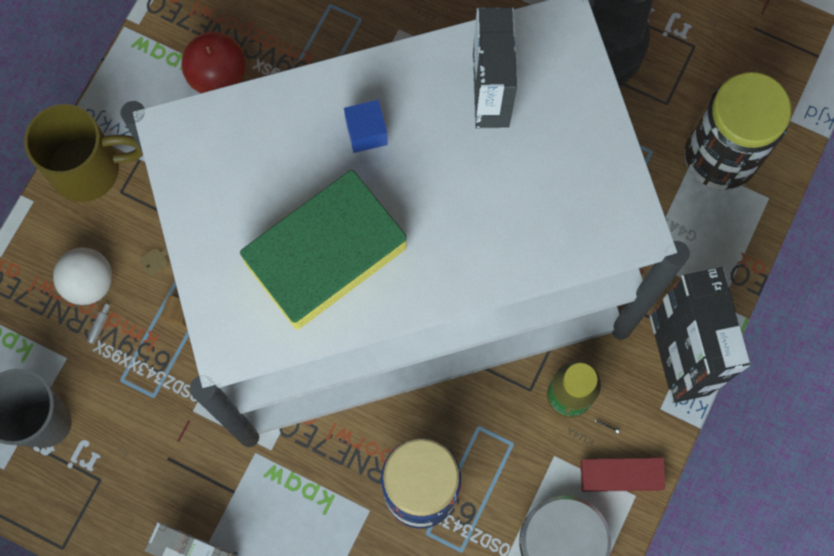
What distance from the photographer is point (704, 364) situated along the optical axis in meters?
1.143

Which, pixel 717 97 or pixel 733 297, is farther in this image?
pixel 733 297

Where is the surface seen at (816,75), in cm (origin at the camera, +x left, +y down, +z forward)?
(-42.2, -21.4, 138.2)

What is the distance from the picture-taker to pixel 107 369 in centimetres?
130.3

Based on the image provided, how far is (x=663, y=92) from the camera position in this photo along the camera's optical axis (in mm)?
1377

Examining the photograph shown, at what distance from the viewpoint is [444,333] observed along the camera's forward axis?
115.6 centimetres

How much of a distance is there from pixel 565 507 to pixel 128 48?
66.0 centimetres

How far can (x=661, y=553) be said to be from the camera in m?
2.044

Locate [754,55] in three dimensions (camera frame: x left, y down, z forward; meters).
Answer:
(-0.358, -0.236, 1.388)

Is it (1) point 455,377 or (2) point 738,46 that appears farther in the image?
(2) point 738,46

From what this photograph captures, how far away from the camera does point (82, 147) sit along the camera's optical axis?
135.7 centimetres

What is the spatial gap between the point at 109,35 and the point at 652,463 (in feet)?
4.558

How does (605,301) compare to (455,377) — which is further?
(455,377)

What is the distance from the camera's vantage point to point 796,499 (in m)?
2.064

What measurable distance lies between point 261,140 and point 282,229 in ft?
0.304

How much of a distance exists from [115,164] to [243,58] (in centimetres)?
17.1

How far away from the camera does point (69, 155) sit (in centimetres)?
135.5

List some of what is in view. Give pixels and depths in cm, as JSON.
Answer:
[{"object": "bottle", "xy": [573, 389], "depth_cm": 120.5}, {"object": "sponge", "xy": [324, 249], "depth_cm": 100.0}]
